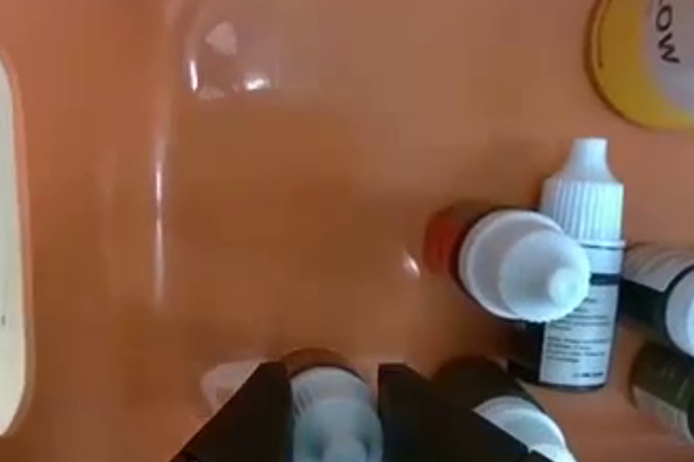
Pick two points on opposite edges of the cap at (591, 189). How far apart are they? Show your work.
True size ≈ 1.3 cm
Endpoints: (544, 189), (622, 189)
Apparent size = 622 - 544 = 78 px
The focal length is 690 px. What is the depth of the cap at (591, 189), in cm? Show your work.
Distance from the camera = focal length * true size / apparent size = 690 * 1.3 / 78 = 11.5 cm
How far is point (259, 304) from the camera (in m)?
0.143
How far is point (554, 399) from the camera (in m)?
0.149
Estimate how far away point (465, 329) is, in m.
0.146
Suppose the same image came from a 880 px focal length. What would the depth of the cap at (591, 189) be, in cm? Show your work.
Distance from the camera = focal length * true size / apparent size = 880 * 1.3 / 78 = 14.7 cm
